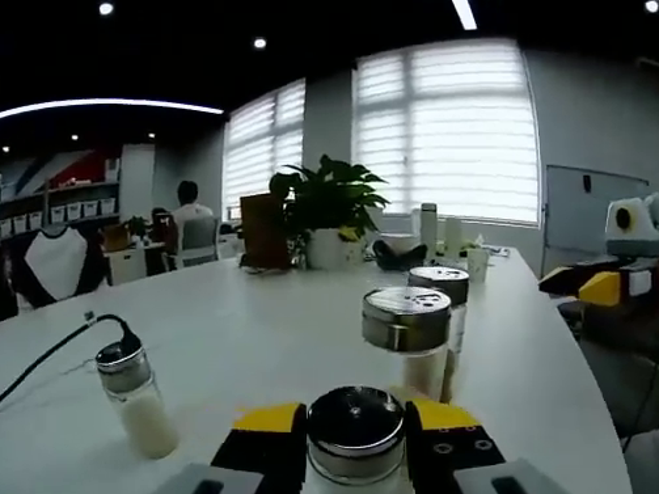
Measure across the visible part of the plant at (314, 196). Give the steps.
Physical size ≈ 32.5 cm
Endpoints: (277, 197), (379, 195)
Apparent size = √((379 - 277)² + (197 - 195)²) = 102 px
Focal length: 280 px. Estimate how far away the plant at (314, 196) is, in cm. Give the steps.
Distance = focal length × physical size / apparent size = 280 × 32.5 / 102 = 89.2 cm
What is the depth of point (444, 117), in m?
2.001
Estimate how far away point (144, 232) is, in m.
2.200
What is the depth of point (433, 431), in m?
0.076
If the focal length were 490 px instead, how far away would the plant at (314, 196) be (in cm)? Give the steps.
Distance = focal length × physical size / apparent size = 490 × 32.5 / 102 = 156.1 cm
